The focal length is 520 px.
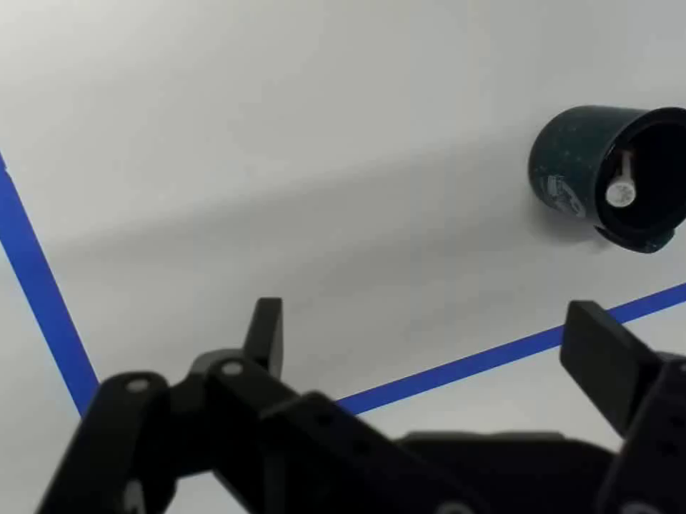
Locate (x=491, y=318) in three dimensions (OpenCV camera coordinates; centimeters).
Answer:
(14.5, 6.1, 52.1)

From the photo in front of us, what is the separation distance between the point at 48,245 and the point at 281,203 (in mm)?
177

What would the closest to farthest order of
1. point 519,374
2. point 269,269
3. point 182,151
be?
point 182,151, point 269,269, point 519,374

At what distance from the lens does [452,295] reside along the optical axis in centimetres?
49.8

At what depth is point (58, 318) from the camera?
0.402m

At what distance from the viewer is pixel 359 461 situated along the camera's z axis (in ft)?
0.266

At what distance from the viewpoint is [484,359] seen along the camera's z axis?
536 millimetres

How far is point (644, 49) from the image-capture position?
1.544 feet

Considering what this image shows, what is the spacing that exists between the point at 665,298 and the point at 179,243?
0.504 m

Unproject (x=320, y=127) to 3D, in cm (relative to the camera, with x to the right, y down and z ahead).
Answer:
(-1.8, -10.2, 41.0)

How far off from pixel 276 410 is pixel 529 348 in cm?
50.2

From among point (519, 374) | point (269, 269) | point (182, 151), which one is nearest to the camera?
point (182, 151)

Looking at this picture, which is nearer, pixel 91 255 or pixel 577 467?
pixel 577 467

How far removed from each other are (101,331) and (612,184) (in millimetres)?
404

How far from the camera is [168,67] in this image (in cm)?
36.4

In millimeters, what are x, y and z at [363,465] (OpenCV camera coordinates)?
(3, 32, 80)

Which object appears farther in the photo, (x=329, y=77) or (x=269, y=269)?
(x=269, y=269)

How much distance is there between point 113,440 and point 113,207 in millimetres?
331

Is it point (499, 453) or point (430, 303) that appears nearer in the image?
point (499, 453)

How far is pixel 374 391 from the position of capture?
20.08 inches

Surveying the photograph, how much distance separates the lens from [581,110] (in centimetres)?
44.9

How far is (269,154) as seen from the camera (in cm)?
40.6

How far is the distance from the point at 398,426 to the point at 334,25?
1.243 feet
